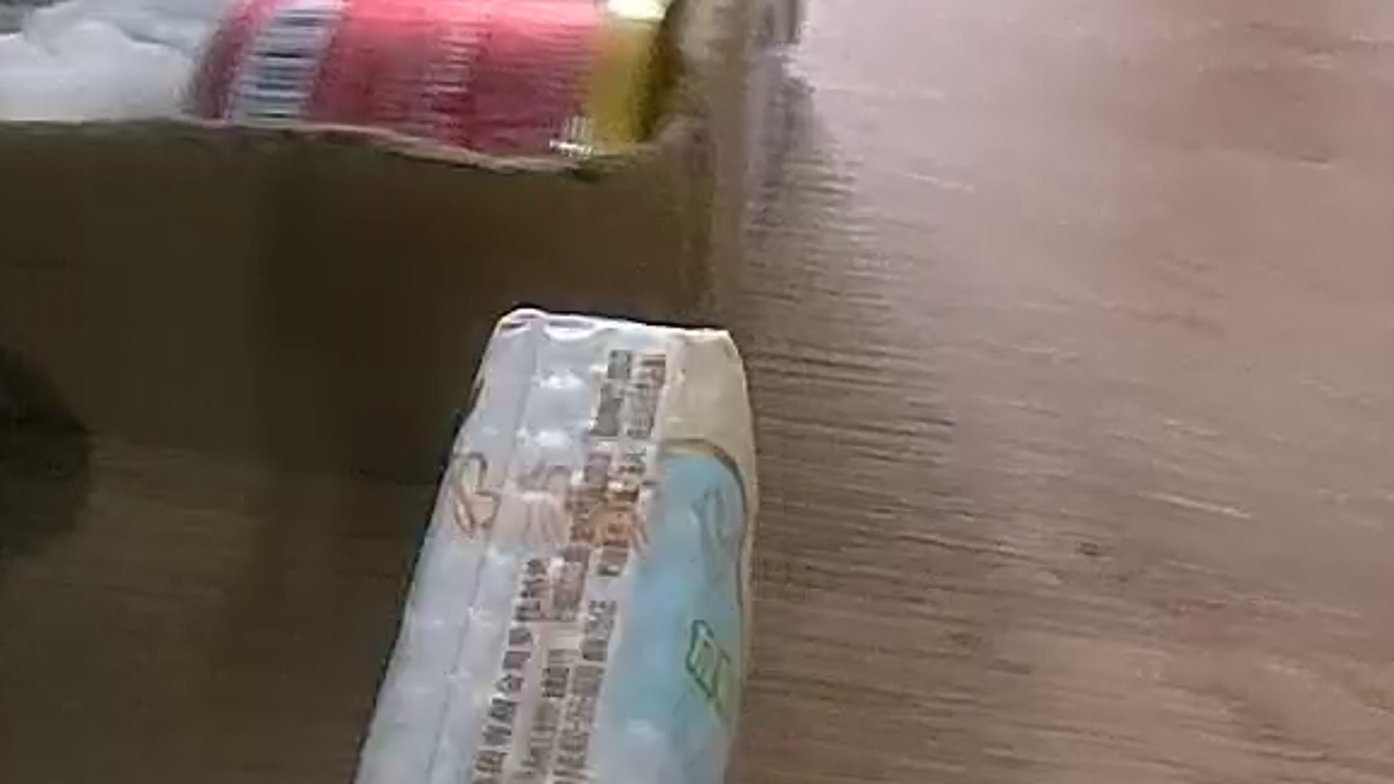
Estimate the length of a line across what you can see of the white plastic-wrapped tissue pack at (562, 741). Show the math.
Physical size ~ 2.5 cm
Endpoints: (375, 706), (731, 773)
Size in the image = sqrt((731 - 375)**2 + (773 - 706)**2) = 362 px
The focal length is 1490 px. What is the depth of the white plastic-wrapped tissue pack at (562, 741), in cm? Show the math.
Distance = focal length * physical size / size in the image = 1490 * 2.5 / 362 = 10.3 cm
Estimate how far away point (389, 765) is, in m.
0.099
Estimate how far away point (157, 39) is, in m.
0.209
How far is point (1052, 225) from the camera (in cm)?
22.8
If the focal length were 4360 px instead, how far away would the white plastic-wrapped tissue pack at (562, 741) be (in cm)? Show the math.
Distance = focal length * physical size / size in the image = 4360 * 2.5 / 362 = 30.1 cm
